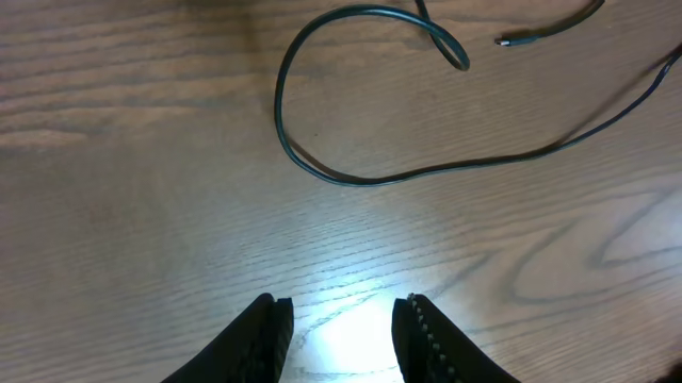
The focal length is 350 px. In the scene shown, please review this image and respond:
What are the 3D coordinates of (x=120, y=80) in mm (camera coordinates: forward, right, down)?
(238, -154, -78)

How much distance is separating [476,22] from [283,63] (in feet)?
0.522

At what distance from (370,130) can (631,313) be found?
0.328 metres

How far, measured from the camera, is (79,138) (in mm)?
238

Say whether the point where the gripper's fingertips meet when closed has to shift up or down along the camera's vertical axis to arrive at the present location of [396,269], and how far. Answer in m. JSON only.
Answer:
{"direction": "down", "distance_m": 0.032}

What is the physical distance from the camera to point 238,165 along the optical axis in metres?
0.260

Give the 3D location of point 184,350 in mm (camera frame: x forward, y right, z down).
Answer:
(271, -125, 125)

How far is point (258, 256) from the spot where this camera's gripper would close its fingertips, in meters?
0.189

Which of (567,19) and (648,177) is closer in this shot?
(567,19)

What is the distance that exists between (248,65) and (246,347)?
0.227 m

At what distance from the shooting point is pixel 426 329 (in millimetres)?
75

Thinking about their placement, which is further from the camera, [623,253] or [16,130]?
[623,253]

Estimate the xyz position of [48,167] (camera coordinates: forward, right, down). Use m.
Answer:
(0.237, -0.205, -0.017)

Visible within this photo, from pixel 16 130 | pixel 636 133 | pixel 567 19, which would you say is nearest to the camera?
pixel 16 130

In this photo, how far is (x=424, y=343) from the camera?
0.250 feet

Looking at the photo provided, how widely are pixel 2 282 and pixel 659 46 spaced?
1.858 ft

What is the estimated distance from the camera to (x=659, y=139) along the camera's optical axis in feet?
1.067

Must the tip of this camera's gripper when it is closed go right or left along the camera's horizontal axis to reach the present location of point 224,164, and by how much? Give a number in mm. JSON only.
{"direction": "left", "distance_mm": 88}

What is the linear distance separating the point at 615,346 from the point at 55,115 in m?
0.530

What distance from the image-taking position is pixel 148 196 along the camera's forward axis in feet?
0.825

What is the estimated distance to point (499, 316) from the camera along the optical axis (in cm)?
31.9

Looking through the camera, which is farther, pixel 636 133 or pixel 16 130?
pixel 636 133

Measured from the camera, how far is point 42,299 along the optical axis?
248mm

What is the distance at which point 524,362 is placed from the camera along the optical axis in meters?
0.331

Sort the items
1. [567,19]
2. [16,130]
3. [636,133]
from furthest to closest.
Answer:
1. [636,133]
2. [567,19]
3. [16,130]

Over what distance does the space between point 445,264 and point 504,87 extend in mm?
159

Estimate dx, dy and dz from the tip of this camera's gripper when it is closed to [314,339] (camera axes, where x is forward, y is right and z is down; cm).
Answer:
(19.4, -2.3, 9.1)
